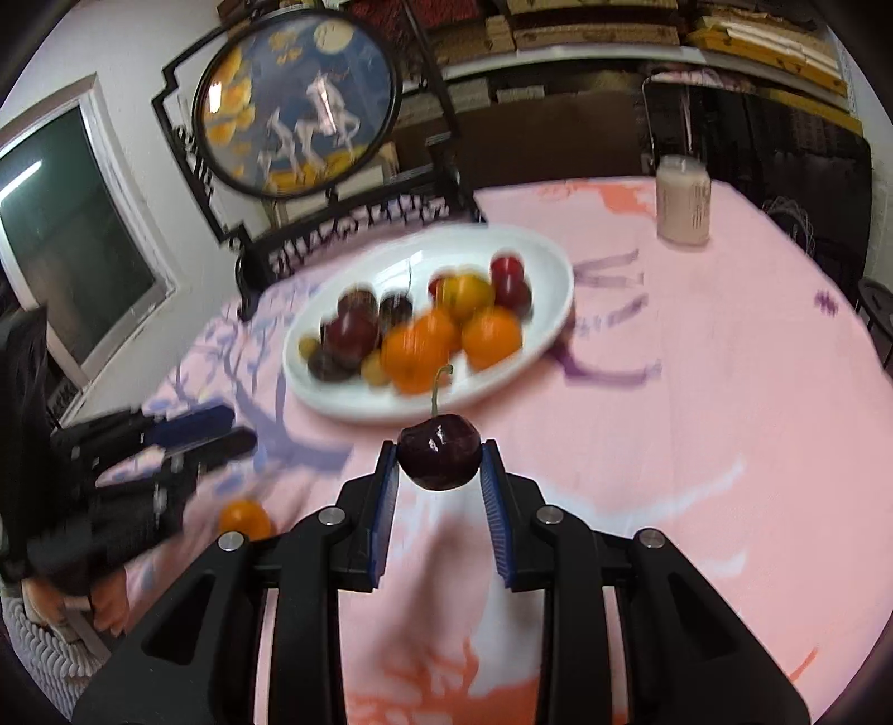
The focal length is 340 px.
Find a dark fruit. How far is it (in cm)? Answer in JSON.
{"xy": [438, 452], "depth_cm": 11.1}
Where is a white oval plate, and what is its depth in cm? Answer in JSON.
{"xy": [454, 245], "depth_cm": 35.9}
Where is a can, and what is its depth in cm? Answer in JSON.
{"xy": [683, 179], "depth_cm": 23.8}
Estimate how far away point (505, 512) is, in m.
0.082
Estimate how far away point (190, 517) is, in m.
0.210
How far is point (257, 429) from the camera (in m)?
0.267
